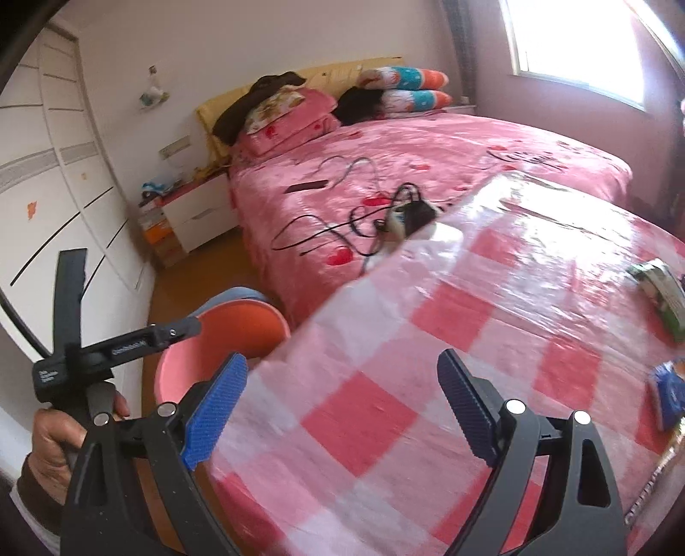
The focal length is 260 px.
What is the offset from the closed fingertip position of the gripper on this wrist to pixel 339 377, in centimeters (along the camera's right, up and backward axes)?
(-0.5, -2.9, -4.5)

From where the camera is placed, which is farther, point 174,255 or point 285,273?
point 174,255

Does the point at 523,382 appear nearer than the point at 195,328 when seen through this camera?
Yes

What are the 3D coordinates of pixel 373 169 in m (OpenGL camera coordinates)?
(0.096, 0.379, -0.817)

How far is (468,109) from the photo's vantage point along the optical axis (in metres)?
2.013

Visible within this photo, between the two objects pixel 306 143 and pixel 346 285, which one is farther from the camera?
pixel 306 143

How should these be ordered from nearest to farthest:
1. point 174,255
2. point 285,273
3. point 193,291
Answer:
point 285,273
point 193,291
point 174,255

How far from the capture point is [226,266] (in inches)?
57.37

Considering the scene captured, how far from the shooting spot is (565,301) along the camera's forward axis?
173 millimetres

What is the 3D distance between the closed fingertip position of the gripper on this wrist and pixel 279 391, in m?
0.068

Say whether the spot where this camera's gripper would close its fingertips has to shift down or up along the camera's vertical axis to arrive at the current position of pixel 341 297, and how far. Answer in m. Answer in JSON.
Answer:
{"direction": "up", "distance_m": 0.026}

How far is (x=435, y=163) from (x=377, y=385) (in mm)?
786

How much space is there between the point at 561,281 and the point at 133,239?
2.178 meters

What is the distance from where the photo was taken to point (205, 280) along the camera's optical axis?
1.405 metres

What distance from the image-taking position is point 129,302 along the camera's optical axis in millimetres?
1135

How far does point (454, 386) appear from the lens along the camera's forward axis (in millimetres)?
94

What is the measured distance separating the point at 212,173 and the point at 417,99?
1.589 meters

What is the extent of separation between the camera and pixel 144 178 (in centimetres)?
147.1

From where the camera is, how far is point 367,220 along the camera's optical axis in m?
0.544

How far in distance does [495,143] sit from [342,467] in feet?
3.829

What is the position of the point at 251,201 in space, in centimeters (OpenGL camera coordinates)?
(-36.0, 31.4, -93.7)

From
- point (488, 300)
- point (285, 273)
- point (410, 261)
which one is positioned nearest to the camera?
point (488, 300)

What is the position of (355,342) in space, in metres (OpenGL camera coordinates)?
(0.007, -0.043, -0.189)

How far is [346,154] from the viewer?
40.59 inches

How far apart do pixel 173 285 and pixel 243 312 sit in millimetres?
1447

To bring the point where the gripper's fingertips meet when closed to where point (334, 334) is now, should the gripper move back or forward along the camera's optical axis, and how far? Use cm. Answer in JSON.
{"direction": "forward", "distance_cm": 5.9}

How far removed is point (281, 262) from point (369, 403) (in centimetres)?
43.0
